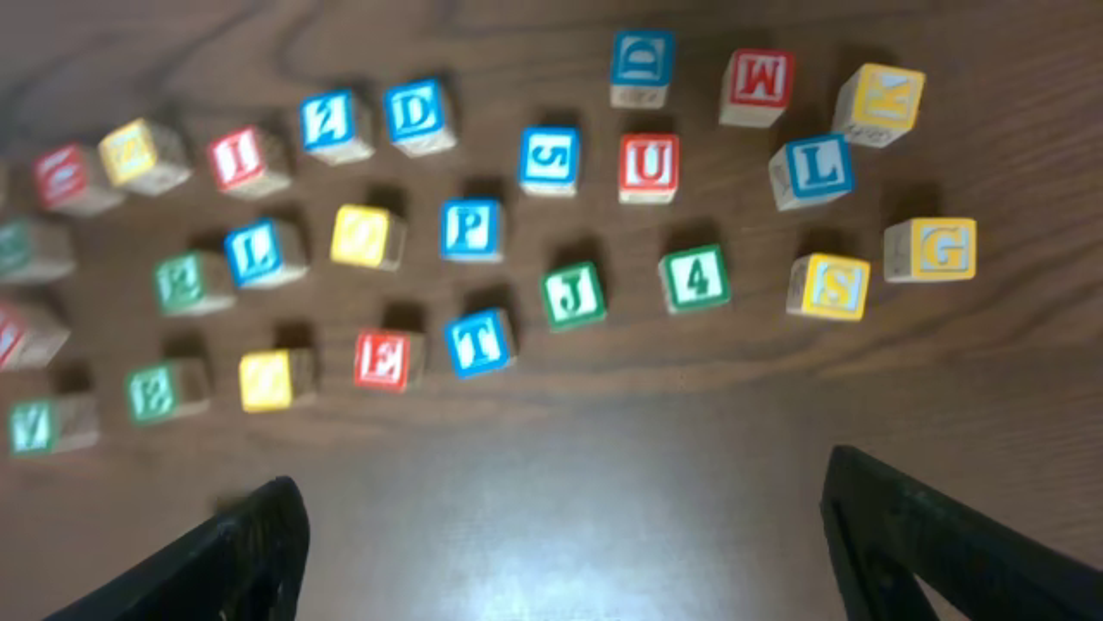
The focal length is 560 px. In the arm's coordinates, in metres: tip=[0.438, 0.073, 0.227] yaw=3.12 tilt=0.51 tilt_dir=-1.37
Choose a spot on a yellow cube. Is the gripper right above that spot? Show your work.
Yellow cube: pixel (829, 278)
Going straight down, the gripper lands at: (595, 395)
Gap right in the image ≈ 0.120 m
Gap up in the image ≈ 0.064 m
Image right, in the arm's axes = (cos(yaw), sin(yaw)) = (cos(3.12), sin(3.12)) = (-1.000, 0.022)
Image up, in the arm's axes = (-sin(yaw), cos(yaw)) = (-0.022, -1.000)
Move = gap right × image right + gap up × image up = 0.120 × (-1.000, 0.022) + 0.064 × (-0.022, -1.000) = (-0.121, -0.061) m
Goal = tip + move = (0.438, 0.073) + (-0.121, -0.061) = (0.317, 0.012) m
Distance to move = √((-0.121)² + (-0.061)²) = 0.136 m
Lined up (within 0.02 m)? 0.136 ≥ 0.02, so no
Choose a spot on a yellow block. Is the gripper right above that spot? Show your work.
Yellow block: pixel (266, 364)
Going straight down, the gripper lands at: (595, 395)
Gap right in the image ≈ -0.187 m
Gap up in the image ≈ 0.017 m
Image right, in the arm's axes = (cos(yaw), sin(yaw)) = (cos(3.12), sin(3.12)) = (-1.000, 0.022)
Image up, in the arm's axes = (-sin(yaw), cos(yaw)) = (-0.022, -1.000)
Move = gap right × image right + gap up × image up = -0.187 × (-1.000, 0.022) + 0.017 × (-0.022, -1.000) = (0.187, -0.021) m
Goal = tip + move = (0.438, 0.073) + (0.187, -0.021) = (0.625, 0.052) m
Distance to move = √(0.187² + (-0.021)²) = 0.188 m
Lined up (within 0.02 m)? 0.188 ≥ 0.02, so no
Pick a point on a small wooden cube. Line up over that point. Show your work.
Small wooden cube: pixel (37, 244)
Going straight down, the gripper lands at: (595, 395)
Gap right in the image ≈ -0.347 m
Gap up in the image ≈ 0.090 m
Image right, in the arm's axes = (cos(yaw), sin(yaw)) = (cos(3.12), sin(3.12)) = (-1.000, 0.022)
Image up, in the arm's axes = (-sin(yaw), cos(yaw)) = (-0.022, -1.000)
Move = gap right × image right + gap up × image up = -0.347 × (-1.000, 0.022) + 0.090 × (-0.022, -1.000) = (0.345, -0.098) m
Goal = tip + move = (0.438, 0.073) + (0.345, -0.098) = (0.783, -0.025) m
Distance to move = √(0.345² + (-0.098)²) = 0.359 m
Lined up before the move (within 0.02 m)? 0.359 ≥ 0.02, so no
